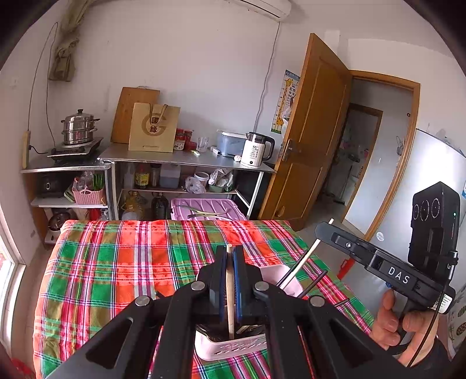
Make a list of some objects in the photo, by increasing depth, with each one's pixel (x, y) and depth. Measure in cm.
1. pink plastic basket: [206, 349]; 19.6 cm
2. pink plastic basket: [85, 196]; 82.6 cm
3. beige paper bag: [153, 127]; 100.1 cm
4. wooden cutting board: [120, 133]; 108.7 cm
5. white electric kettle: [254, 148]; 116.6 cm
6. clear plastic container: [129, 175]; 119.0 cm
7. purple plastic storage box: [180, 211]; 127.2 cm
8. clear plastic container: [155, 168]; 129.0 cm
9. clear plastic container: [231, 144]; 133.4 cm
10. clear plastic container: [170, 174]; 133.7 cm
11. wooden door: [311, 138]; 134.6 cm
12. clear plastic container: [160, 206]; 143.7 cm

